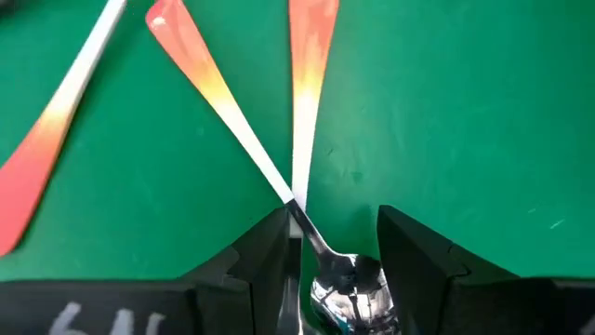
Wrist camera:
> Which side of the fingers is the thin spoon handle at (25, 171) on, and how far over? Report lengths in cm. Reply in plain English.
11 cm to the left, roughly.
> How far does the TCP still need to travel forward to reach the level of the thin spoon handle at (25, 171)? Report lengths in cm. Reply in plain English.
About 1 cm, forward only.
